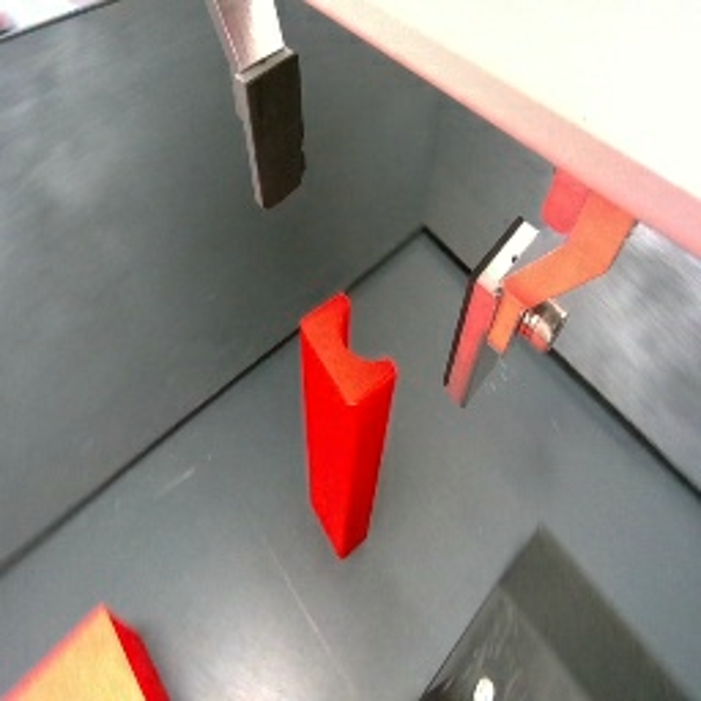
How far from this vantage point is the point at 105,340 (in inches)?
11.25

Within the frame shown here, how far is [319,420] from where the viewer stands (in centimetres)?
20.2

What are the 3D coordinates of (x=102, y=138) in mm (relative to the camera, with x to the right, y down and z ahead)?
(-156, -104, 276)

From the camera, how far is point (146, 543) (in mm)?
282

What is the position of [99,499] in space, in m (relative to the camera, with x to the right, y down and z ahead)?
(-0.168, 0.078, 0.294)

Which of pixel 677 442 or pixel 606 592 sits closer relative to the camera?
pixel 606 592

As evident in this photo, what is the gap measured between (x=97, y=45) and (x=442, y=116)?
0.291m

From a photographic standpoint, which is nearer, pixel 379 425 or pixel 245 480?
pixel 379 425

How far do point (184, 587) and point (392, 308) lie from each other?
9.06 inches

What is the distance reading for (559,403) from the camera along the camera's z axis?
0.341 meters

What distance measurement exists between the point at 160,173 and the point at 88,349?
101 mm

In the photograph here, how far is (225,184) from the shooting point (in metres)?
0.318

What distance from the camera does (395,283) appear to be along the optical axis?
1.289ft

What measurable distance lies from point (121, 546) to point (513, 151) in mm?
387

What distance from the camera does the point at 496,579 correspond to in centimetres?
27.9

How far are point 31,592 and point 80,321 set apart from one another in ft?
0.431

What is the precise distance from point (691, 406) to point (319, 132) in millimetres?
321

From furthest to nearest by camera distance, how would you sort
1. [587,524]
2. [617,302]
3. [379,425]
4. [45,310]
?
[617,302] > [587,524] > [45,310] > [379,425]

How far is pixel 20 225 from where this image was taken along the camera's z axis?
0.258 meters

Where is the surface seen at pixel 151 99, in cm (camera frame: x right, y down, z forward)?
(-13.0, -12.8, 28.9)

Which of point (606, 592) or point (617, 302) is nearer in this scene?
point (606, 592)

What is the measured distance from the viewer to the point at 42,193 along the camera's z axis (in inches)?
10.33

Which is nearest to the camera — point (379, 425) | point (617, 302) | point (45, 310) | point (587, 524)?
point (379, 425)
